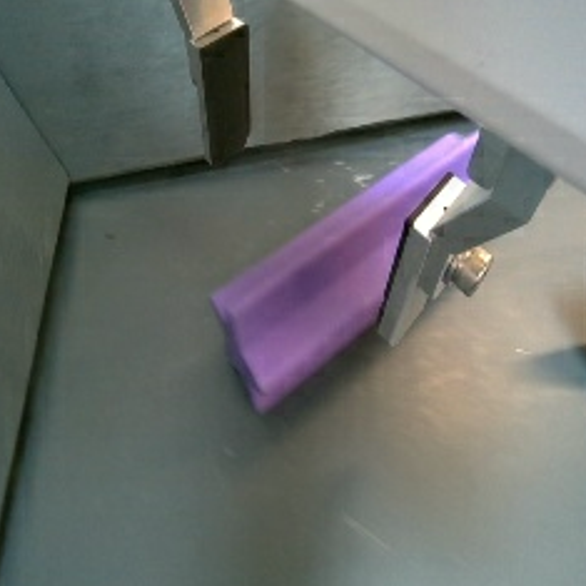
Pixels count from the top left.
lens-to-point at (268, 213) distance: 23 cm.
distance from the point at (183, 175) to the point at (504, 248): 19 cm.
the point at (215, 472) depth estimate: 16 cm.
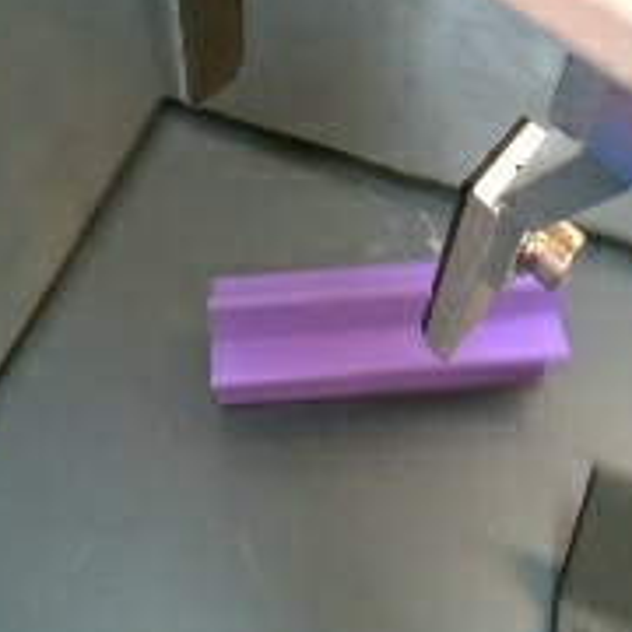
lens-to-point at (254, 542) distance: 22 cm.
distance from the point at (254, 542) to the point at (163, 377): 7 cm.
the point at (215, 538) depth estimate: 22 cm.
